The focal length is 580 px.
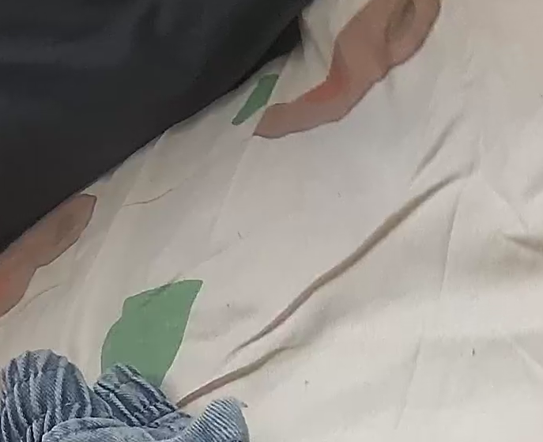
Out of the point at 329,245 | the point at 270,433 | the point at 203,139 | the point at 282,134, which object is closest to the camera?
the point at 270,433

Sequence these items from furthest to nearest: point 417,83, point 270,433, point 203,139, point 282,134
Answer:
point 203,139
point 282,134
point 417,83
point 270,433

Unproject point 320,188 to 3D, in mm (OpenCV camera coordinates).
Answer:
(24, -17, 297)

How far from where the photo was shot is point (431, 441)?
0.183 m

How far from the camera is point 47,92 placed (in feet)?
1.440

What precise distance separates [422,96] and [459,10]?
62 mm

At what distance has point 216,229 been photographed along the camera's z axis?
0.314 meters

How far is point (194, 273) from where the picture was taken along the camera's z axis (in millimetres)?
293

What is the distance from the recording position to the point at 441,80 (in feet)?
0.968

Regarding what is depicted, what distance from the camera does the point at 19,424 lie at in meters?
0.183

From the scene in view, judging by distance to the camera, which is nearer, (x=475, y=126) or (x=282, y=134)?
(x=475, y=126)

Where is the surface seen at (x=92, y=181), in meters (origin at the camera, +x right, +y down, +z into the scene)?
(-0.149, -0.037, 0.487)

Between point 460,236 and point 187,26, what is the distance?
0.281 metres

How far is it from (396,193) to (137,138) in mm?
269

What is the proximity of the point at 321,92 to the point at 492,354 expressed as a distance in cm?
22.1

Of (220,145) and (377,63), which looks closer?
(377,63)

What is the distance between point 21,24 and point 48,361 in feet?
1.067

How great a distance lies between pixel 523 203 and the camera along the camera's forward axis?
0.225 m

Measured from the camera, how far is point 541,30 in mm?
262

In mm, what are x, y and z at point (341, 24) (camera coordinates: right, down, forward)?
(46, -134, 382)

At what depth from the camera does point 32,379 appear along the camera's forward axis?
19.2 centimetres

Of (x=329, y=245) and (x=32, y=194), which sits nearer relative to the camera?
(x=329, y=245)

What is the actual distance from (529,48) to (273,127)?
0.165 m
